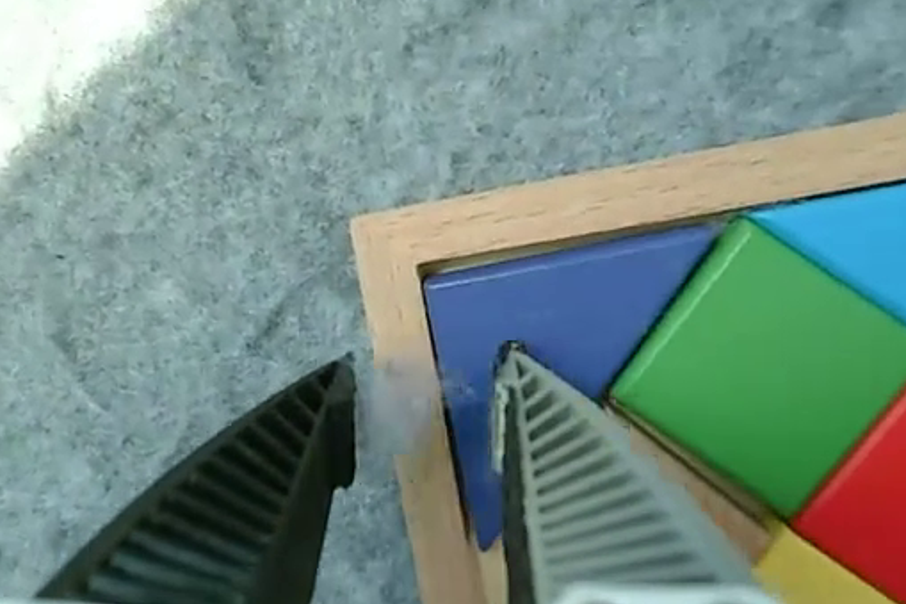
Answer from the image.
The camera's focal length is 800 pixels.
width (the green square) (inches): 1.4
